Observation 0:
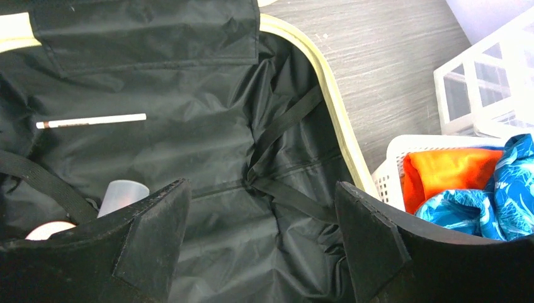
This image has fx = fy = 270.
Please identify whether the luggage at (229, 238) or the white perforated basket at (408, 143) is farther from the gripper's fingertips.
The white perforated basket.

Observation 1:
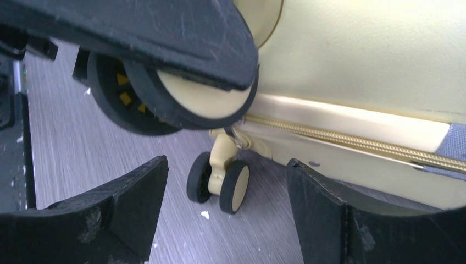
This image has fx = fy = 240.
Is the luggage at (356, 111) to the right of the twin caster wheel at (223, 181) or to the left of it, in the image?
Right.

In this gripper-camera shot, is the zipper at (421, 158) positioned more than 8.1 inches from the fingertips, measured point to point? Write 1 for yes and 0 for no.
0

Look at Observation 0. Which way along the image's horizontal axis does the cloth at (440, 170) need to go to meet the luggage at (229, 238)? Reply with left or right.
Left.

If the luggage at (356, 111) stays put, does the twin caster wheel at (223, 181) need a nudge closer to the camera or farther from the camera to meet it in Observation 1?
Closer.

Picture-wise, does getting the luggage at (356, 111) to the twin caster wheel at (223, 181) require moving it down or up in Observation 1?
Down.

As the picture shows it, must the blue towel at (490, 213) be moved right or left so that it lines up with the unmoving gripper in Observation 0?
Left.

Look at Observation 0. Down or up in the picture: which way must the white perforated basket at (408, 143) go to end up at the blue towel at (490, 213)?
Down.

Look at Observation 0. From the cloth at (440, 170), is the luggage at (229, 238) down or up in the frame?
Down.

